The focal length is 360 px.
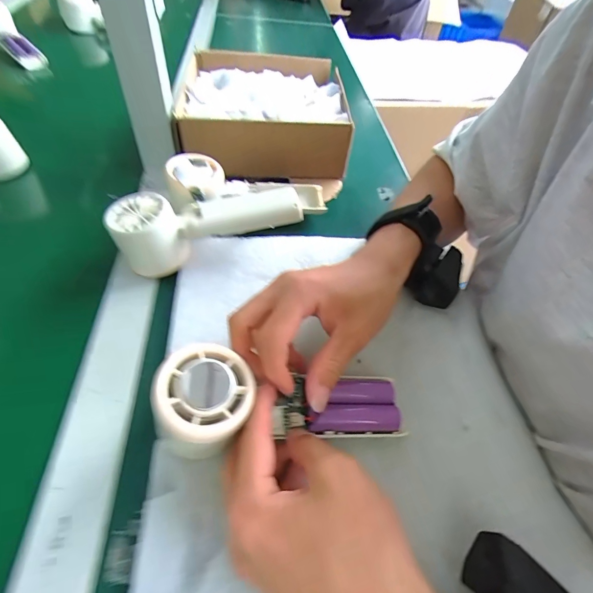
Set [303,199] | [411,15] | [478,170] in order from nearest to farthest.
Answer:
[478,170] → [303,199] → [411,15]

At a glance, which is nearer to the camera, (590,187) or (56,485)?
(590,187)

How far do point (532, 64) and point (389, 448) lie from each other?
0.915ft

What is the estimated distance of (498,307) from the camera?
0.276 metres

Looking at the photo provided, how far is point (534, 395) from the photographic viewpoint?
0.805 feet

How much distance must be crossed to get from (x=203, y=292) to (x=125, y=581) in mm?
198

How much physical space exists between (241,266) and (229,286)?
1.05 inches

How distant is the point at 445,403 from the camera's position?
0.877 ft

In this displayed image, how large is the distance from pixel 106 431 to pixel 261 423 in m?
0.126

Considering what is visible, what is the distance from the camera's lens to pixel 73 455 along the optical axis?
0.770 ft

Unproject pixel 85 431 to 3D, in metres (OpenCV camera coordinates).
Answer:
(-0.146, 0.093, 0.246)

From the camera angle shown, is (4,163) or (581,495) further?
(4,163)

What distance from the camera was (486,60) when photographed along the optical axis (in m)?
1.141

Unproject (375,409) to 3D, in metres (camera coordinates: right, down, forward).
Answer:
(0.055, 0.079, 0.248)

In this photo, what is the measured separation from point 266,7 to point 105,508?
1.247m

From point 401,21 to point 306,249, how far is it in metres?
1.189

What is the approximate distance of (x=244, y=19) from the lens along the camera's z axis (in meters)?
0.928

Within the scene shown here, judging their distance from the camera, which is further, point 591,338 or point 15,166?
point 15,166

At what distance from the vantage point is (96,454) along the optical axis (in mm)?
237

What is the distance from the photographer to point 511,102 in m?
0.252

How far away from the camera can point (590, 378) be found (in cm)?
19.0

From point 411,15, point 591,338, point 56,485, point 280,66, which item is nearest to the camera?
point 591,338

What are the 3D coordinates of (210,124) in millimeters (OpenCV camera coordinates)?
(-92, -183, 379)
